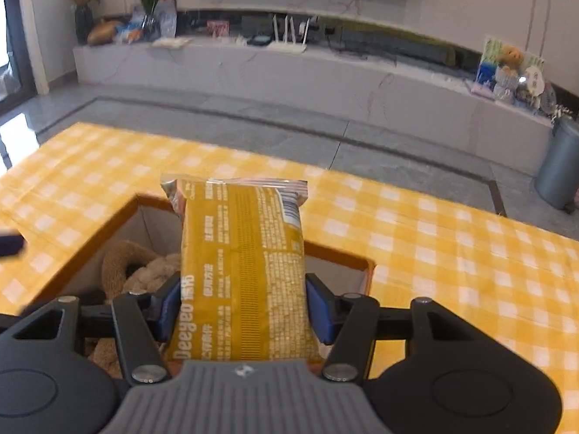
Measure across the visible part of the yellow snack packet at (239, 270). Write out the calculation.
Actual size ≈ 4.8 cm
Opposite edges: (181, 268), (304, 274)
Apparent size = sqrt((304 - 181)^2 + (274 - 268)^2) = 123 px
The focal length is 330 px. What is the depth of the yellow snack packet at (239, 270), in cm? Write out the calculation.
Depth = focal length * actual size / apparent size = 330 * 4.8 / 123 = 12.9 cm
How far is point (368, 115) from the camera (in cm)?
153.2
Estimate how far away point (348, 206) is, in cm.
44.3
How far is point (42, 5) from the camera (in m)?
1.82
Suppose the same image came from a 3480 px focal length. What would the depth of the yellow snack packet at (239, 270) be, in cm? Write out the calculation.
Depth = focal length * actual size / apparent size = 3480 * 4.8 / 123 = 135.8 cm
